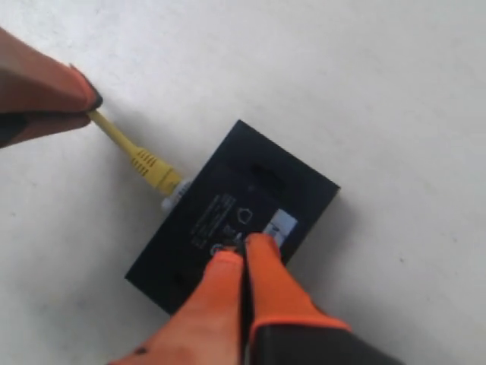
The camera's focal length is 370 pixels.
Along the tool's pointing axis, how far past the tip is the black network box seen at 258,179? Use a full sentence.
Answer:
The approach-axis offset between the TCP and the black network box seen at 258,179 is 3.8 centimeters.
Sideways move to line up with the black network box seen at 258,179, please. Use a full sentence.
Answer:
The lateral move that lines the hand up with the black network box seen at 258,179 is 0.5 centimeters to the right.
